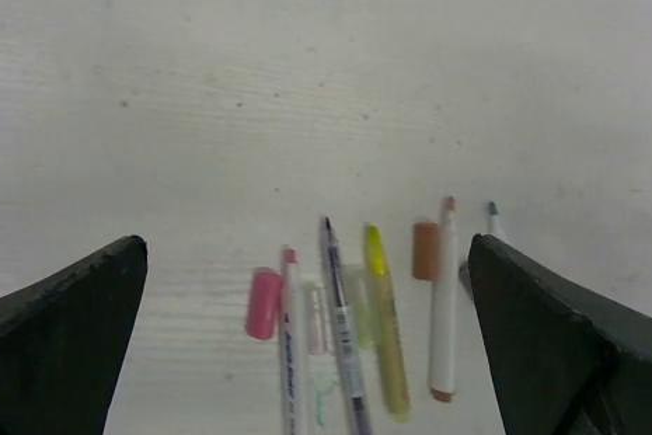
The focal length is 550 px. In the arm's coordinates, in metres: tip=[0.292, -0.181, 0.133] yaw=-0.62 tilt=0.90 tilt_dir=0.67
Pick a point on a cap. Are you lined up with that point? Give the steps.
Cap: at (267, 279)
Spot straight below the gripper: (238, 211)
Offset right in the picture ≈ 0.014 m
Offset up in the picture ≈ -0.034 m
Picture right, in the arm's axes = (cos(yaw), sin(yaw)) = (cos(-0.62), sin(-0.62)) = (0.814, -0.581)
Picture up, in the arm's axes = (-sin(yaw), cos(yaw)) = (0.581, 0.814)
Move = offset right × picture right + offset up × picture up = 0.014 × (0.814, -0.581) + (-0.034) × (0.581, 0.814) = (-0.008, -0.036) m
Goal = tip + move = (0.292, -0.181) + (-0.008, -0.036) = (0.284, -0.217) m
Distance to move = √((-0.008)² + (-0.036)²) = 0.037 m
Lined up (within 0.02 m)? 0.037 ≥ 0.02, so no
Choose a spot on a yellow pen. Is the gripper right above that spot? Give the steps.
Yellow pen: at (387, 340)
Spot straight below the gripper: (238, 211)
Offset right in the picture ≈ 0.079 m
Offset up in the picture ≈ -0.070 m
Picture right, in the arm's axes = (cos(yaw), sin(yaw)) = (cos(-0.62), sin(-0.62)) = (0.814, -0.581)
Picture up, in the arm's axes = (-sin(yaw), cos(yaw)) = (0.581, 0.814)
Move = offset right × picture right + offset up × picture up = 0.079 × (0.814, -0.581) + (-0.070) × (0.581, 0.814) = (0.024, -0.103) m
Goal = tip + move = (0.292, -0.181) + (0.024, -0.103) = (0.316, -0.284) m
Distance to move = √(0.024² + (-0.103)²) = 0.106 m
Lined up (within 0.02 m)? 0.106 ≥ 0.02, so no
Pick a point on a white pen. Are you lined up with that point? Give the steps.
White pen: at (446, 279)
Spot straight below the gripper: (238, 211)
Offset right in the picture ≈ 0.113 m
Offset up in the picture ≈ -0.040 m
Picture right, in the arm's axes = (cos(yaw), sin(yaw)) = (cos(-0.62), sin(-0.62)) = (0.814, -0.581)
Picture up, in the arm's axes = (-sin(yaw), cos(yaw)) = (0.581, 0.814)
Move = offset right × picture right + offset up × picture up = 0.113 × (0.814, -0.581) + (-0.040) × (0.581, 0.814) = (0.069, -0.098) m
Goal = tip + move = (0.292, -0.181) + (0.069, -0.098) = (0.361, -0.279) m
Distance to move = √(0.069² + (-0.098)²) = 0.120 m
Lined up (within 0.02 m)? 0.120 ≥ 0.02, so no
